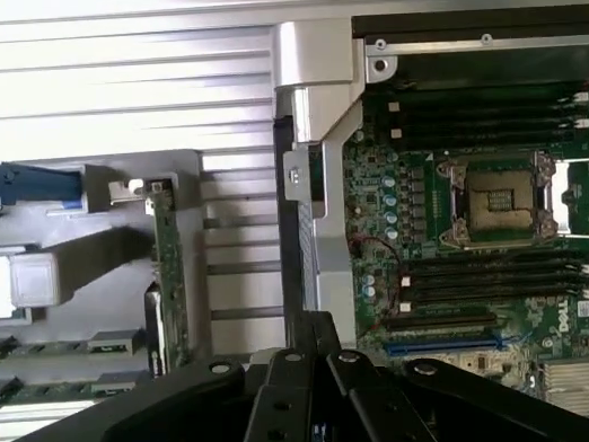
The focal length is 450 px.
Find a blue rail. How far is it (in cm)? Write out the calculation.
Position in the image: (18, 184)
Endpoints: (16, 164), (16, 202)
Size in the image = 202 − 164 = 38 px
Actual size ≈ 2.3 cm
Distance = focal length × actual size ÷ size in the image = 450 × 2.3 ÷ 38 = 27.2 cm
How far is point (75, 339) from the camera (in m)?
0.37
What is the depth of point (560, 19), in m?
0.21
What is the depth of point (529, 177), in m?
0.36
